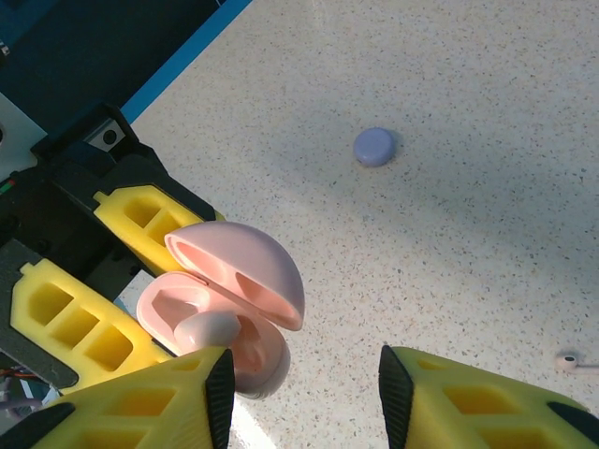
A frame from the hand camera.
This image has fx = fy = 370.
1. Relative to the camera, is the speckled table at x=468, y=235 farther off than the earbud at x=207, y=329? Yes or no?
Yes.
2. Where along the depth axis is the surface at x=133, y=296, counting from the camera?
48.1 cm.
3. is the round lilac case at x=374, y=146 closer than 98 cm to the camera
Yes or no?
Yes.
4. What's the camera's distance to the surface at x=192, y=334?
9.5 cm.
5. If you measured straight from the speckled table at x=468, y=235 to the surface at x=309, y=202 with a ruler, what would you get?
18.4 cm.
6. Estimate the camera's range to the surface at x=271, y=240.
10.3 cm.
